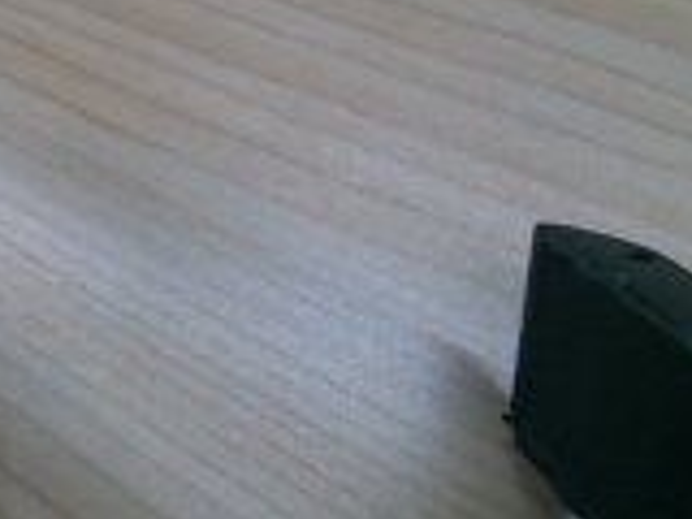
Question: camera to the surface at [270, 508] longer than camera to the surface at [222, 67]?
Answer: No

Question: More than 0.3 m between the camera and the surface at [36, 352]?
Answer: No

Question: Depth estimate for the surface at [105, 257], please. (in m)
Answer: 0.115 m

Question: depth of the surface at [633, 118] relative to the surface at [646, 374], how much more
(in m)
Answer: 0.060 m

